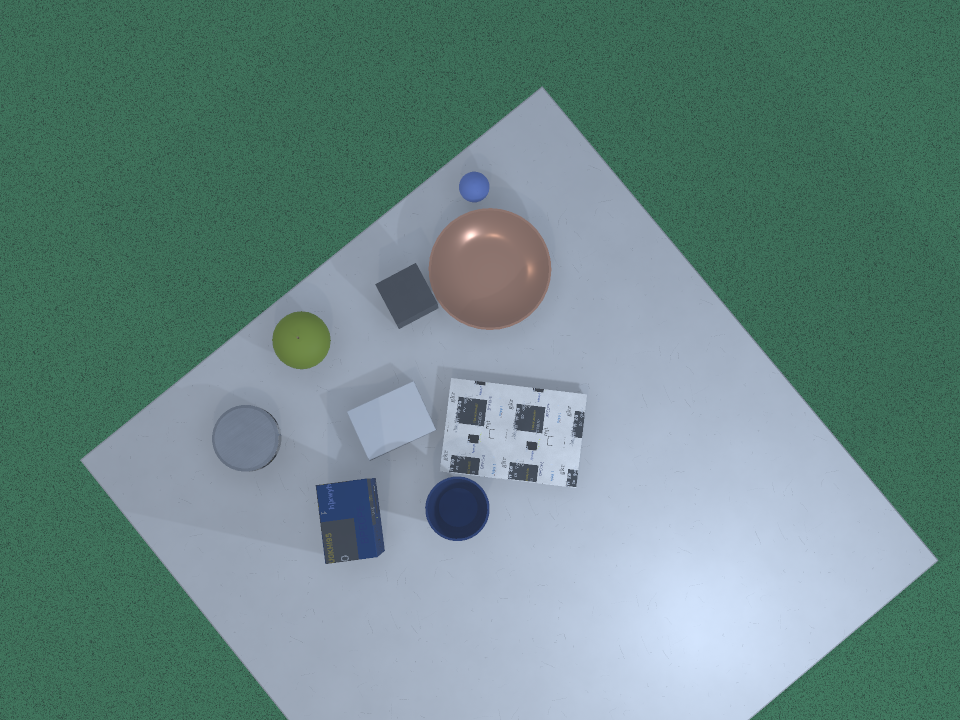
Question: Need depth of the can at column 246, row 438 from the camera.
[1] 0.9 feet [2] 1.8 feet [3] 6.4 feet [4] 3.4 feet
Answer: 3

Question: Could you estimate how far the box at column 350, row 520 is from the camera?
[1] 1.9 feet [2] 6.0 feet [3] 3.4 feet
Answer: 2

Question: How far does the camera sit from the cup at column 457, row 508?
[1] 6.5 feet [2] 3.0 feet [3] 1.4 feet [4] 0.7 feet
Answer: 1

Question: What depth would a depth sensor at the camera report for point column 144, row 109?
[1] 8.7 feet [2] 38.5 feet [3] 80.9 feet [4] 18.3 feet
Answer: 1

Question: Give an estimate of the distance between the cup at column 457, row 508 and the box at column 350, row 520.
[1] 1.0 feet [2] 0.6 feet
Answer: 2

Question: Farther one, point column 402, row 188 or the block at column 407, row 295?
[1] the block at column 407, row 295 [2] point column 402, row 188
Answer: 2

